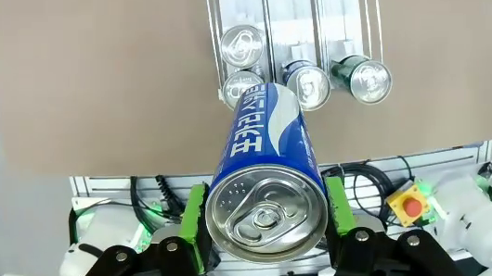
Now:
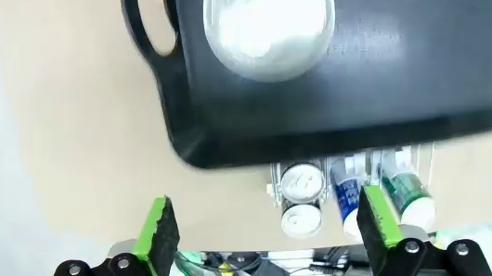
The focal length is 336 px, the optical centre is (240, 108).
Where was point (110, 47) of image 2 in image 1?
out of view
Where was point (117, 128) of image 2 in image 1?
[78, 41]
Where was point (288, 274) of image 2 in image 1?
hidden
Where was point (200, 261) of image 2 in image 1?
[161, 210]
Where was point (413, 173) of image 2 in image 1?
[363, 56]
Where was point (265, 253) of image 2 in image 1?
hidden
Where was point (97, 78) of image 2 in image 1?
out of view
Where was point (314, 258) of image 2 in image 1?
hidden
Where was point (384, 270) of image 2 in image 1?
on the gripper
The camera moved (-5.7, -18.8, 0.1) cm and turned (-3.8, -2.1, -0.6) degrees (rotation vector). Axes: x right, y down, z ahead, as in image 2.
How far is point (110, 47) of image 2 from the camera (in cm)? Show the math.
Match in image 1: out of view, so can't triangulate
Estimated depth ≈ 48.8 cm
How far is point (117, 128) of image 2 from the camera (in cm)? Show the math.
Match in image 1: (78, 41)
Lens distortion: too large to triangulate
Estimated depth ≈ 52.8 cm
